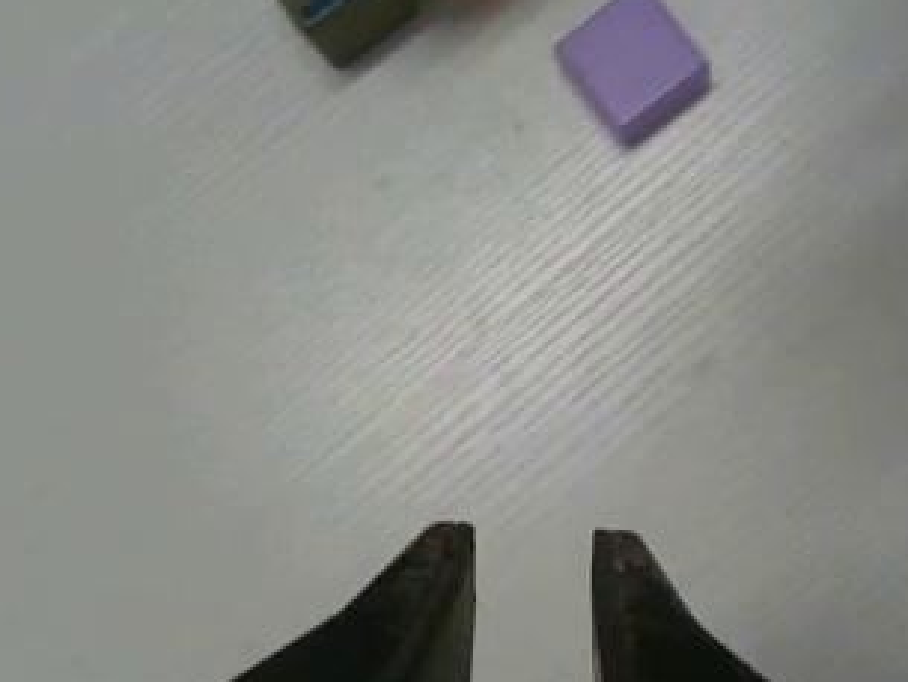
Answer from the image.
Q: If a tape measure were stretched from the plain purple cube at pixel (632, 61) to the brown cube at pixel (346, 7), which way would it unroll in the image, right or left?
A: Left.
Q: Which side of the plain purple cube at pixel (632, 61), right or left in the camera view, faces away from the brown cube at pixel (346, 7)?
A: Right.
